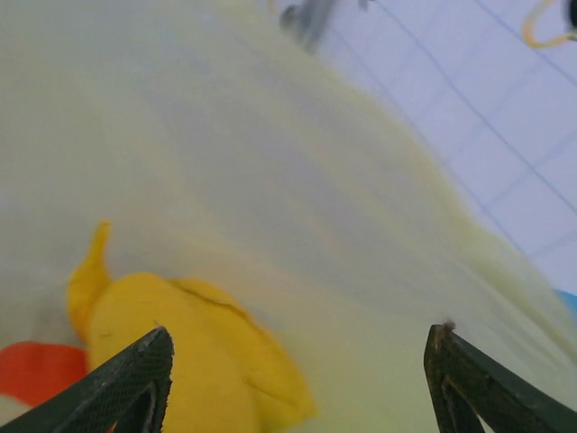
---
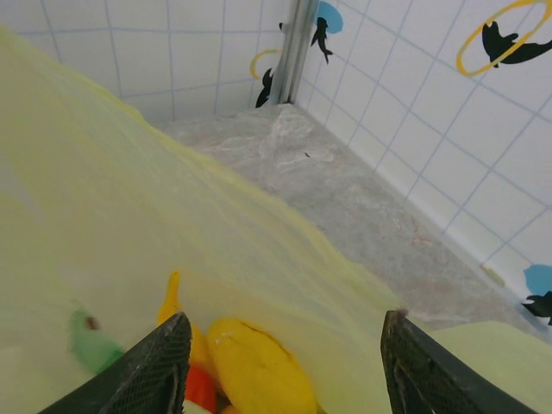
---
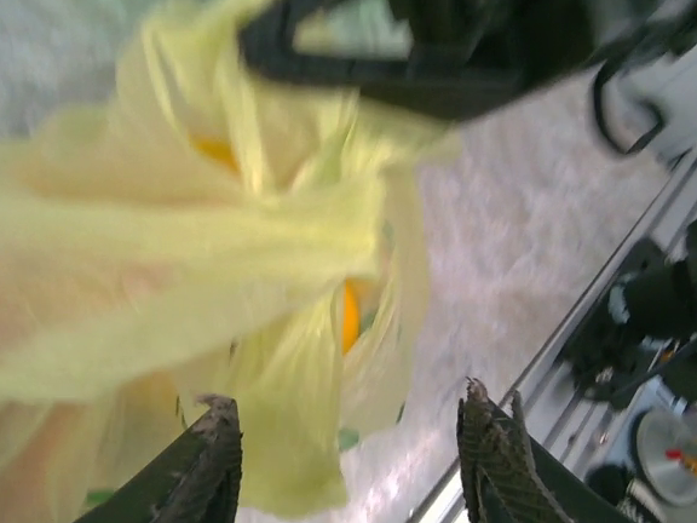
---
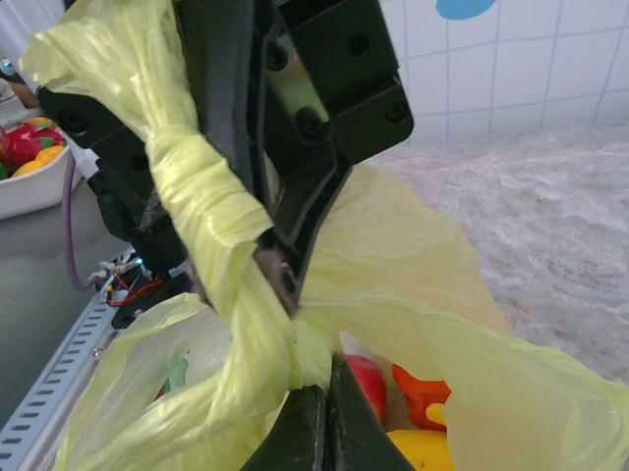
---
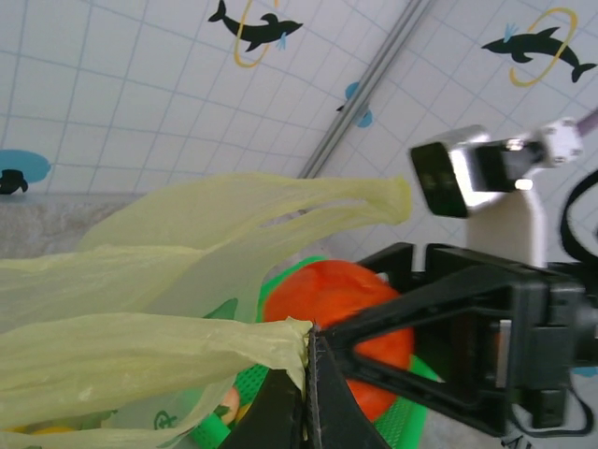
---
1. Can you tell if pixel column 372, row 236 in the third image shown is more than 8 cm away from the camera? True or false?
True.
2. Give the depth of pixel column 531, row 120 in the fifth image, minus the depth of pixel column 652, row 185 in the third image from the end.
12.6 cm.
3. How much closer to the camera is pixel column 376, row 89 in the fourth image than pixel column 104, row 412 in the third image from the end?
13.0 cm.
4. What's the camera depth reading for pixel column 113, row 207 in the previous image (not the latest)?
36.3 cm.
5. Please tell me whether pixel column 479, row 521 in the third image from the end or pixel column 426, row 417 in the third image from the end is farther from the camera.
Pixel column 426, row 417 in the third image from the end.
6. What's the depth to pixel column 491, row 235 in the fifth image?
19.1 cm.
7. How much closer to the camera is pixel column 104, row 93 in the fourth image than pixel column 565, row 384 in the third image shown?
31.2 cm.
